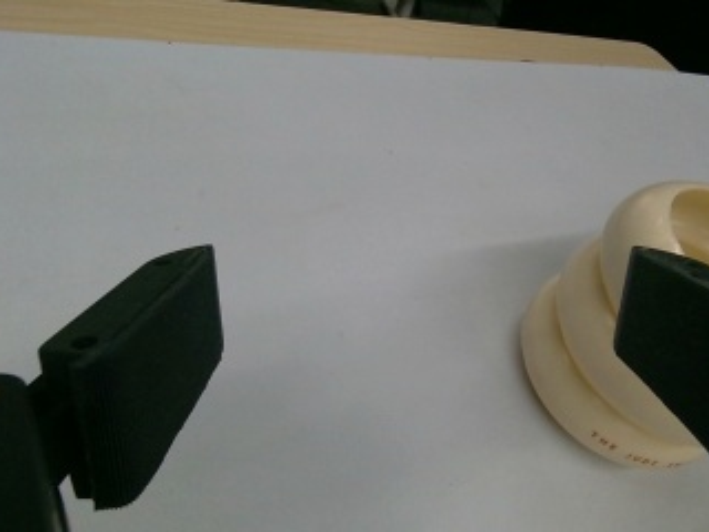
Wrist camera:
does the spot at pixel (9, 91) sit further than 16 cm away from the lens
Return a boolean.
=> True
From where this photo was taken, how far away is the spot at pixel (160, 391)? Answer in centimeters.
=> 7.7 cm
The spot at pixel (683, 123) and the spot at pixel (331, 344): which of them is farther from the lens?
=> The spot at pixel (683, 123)
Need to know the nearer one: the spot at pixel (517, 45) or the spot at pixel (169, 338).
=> The spot at pixel (169, 338)
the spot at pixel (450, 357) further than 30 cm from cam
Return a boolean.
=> False
